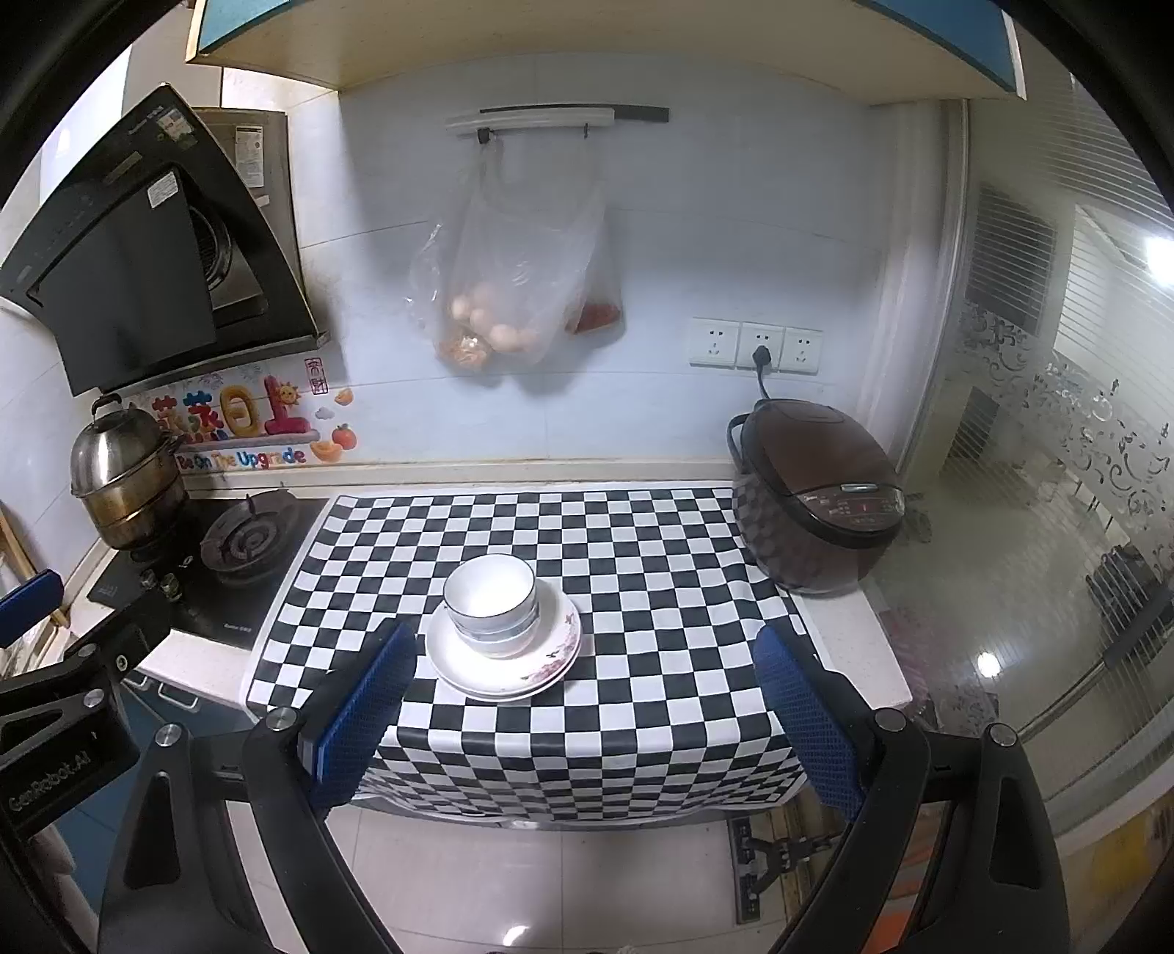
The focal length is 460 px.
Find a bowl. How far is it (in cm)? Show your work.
Pixel: (491, 594)
Edges: (450, 614), (535, 581)
Size in pixels = √((535 - 450)² + (614 - 581)²) = 91 px
Real size ≈ 10.7 cm
Distance = focal length · real size / size in pixels = 460 · 10.7 / 91 = 54.1 cm
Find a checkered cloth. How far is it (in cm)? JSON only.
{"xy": [658, 723], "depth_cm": 50.7}
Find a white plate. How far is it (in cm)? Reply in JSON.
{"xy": [491, 680], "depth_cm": 51.9}
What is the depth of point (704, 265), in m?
0.666
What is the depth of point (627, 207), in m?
0.608
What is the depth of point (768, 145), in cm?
52.5
